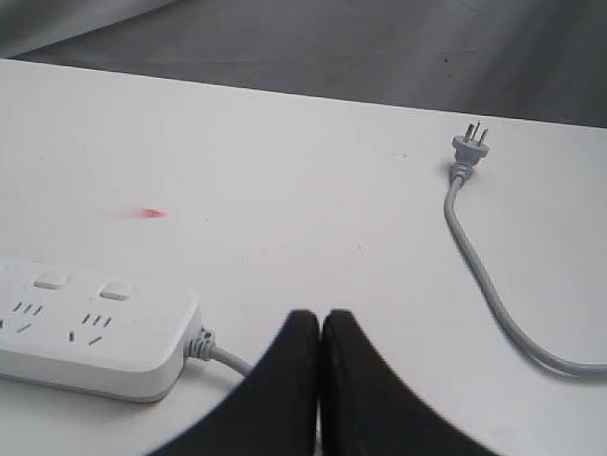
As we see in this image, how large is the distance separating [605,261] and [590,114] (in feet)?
2.862

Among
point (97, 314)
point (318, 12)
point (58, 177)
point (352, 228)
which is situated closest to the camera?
point (97, 314)

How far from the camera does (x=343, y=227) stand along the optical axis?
458 mm

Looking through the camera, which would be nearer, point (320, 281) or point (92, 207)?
point (320, 281)

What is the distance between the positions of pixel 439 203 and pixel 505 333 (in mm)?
157

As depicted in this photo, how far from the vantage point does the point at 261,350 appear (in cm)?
34.6

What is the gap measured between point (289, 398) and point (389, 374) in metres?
0.018

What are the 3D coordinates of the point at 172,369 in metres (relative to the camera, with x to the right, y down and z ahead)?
(-0.070, 0.076, 0.306)

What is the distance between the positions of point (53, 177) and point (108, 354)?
261 mm

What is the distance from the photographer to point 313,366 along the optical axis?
0.093m

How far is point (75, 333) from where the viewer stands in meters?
0.305

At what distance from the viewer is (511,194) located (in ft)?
1.688

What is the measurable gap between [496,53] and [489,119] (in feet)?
1.868

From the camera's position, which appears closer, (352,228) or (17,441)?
(17,441)

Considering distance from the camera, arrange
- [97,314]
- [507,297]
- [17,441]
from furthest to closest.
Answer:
[507,297], [97,314], [17,441]

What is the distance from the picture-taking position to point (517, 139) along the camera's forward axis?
24.08 inches

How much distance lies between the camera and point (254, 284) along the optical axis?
0.395m

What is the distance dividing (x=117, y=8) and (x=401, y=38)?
0.583 meters

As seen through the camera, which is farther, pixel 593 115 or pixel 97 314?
pixel 593 115

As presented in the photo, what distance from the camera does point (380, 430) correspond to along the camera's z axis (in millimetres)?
71

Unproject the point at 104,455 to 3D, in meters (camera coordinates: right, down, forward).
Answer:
(-0.098, 0.113, 0.285)

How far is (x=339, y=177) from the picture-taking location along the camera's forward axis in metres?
0.525

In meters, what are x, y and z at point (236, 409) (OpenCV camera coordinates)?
(-0.009, 0.025, 0.077)
